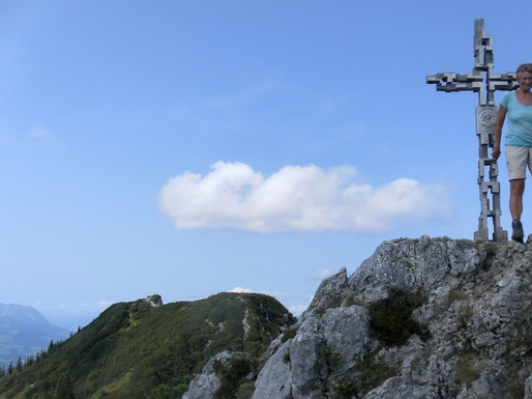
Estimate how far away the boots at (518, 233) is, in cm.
553.0
